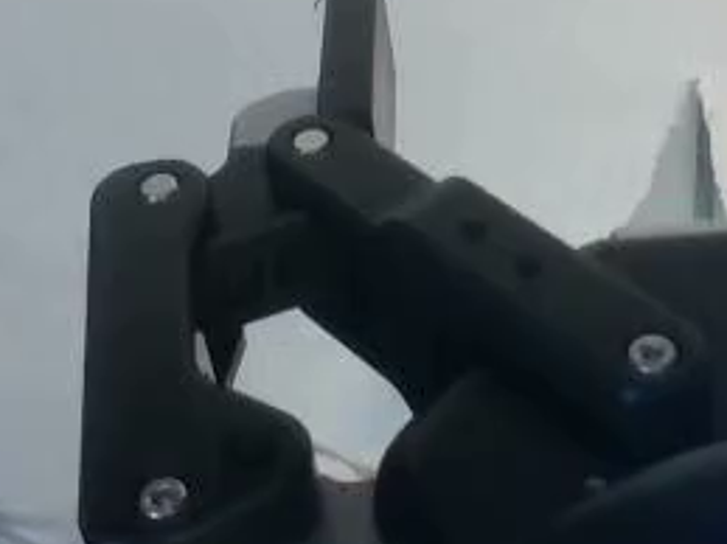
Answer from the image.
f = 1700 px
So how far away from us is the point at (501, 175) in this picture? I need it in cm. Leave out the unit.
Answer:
73.3
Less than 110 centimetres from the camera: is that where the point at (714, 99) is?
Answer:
yes
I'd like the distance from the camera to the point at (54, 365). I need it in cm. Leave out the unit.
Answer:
84.9
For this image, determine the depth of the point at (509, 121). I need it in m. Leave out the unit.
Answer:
0.710
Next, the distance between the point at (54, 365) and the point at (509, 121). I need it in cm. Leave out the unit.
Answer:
27.5
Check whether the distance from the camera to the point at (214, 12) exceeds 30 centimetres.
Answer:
yes
